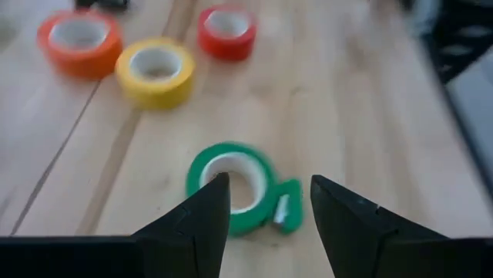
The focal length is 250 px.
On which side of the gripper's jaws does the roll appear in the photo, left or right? left
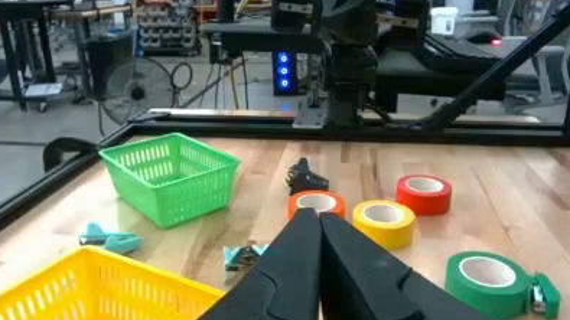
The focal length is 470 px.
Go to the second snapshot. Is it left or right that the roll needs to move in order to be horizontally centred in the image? left
